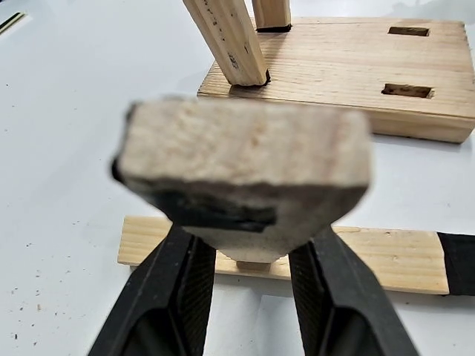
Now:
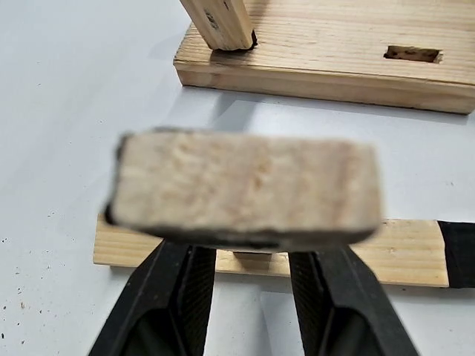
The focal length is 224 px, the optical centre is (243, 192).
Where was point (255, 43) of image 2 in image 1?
[269, 80]
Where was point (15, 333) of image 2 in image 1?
[29, 334]
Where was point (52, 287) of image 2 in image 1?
[70, 290]
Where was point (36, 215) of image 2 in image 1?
[61, 222]
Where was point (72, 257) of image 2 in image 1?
[92, 262]
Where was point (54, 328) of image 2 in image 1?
[68, 330]
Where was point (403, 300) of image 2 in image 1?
[408, 310]
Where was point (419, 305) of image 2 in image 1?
[424, 316]
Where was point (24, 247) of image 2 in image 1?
[46, 251]
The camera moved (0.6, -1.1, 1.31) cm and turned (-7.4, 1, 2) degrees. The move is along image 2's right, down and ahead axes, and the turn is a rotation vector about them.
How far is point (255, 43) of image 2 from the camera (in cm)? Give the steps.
Same point in image 1: (269, 80)
Lens distortion: small
With the camera's turn undone = (269, 80) rotated by (7.4, -1, -2) degrees = (262, 40)
Shift in x = 262 − 255 = 7 px, too small to triangulate
Depth by eye ≈ 17.6 cm
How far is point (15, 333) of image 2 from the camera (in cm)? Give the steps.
Same point in image 1: (29, 334)
Lens distortion: too large to triangulate
Depth by eye ≈ 13.8 cm
